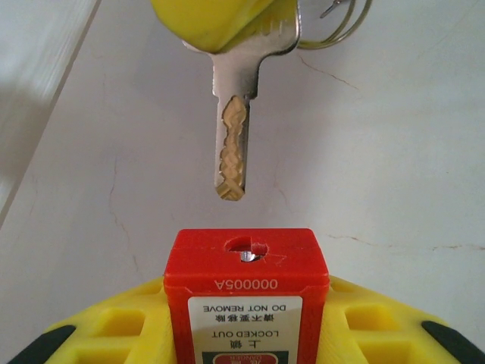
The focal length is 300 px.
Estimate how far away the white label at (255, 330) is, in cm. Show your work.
Physical size ≈ 2.6 cm
Endpoints: (192, 330), (298, 330)
Apparent size = 298 − 192 = 106 px
Depth = focal length × physical size / apparent size = 300 × 2.6 / 106 = 7.4 cm
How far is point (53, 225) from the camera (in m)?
0.39
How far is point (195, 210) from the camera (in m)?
0.28
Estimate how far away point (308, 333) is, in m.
0.07
